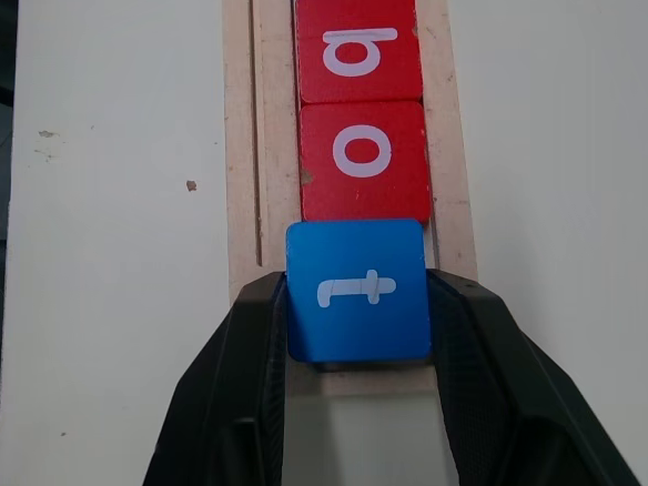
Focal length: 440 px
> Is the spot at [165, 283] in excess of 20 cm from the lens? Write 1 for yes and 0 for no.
0
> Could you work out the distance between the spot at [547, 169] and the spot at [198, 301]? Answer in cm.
10.2 cm
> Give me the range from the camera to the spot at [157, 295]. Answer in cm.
12.1 cm
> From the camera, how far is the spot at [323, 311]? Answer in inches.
3.6 in
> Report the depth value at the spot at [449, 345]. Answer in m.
0.081 m
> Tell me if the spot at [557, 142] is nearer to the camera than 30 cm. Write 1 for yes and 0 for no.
1
